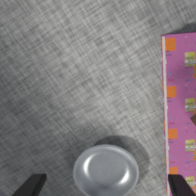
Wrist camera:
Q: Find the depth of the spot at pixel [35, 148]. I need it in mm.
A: around 306 millimetres
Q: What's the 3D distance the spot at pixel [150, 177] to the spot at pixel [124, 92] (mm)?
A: around 125 millimetres
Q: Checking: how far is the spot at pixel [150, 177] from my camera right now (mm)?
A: around 305 millimetres
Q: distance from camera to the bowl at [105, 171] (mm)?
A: around 303 millimetres
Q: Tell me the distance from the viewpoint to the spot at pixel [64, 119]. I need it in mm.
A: around 291 millimetres
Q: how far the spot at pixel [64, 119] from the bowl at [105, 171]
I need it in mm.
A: around 88 millimetres
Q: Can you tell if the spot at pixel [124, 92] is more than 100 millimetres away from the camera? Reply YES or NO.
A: YES
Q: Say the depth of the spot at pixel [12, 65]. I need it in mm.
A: around 277 millimetres
